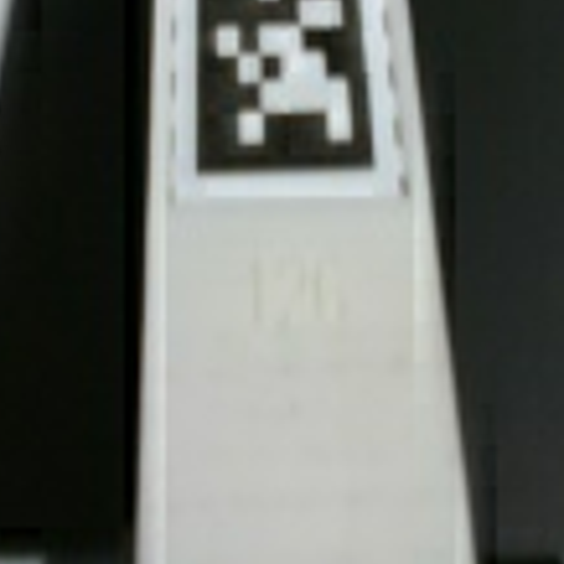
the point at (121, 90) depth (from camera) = 6.3 in
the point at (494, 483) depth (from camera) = 5.6 in
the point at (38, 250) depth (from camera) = 5.7 in
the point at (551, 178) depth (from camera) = 6.5 in
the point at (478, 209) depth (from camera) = 6.3 in
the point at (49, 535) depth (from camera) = 5.1 in
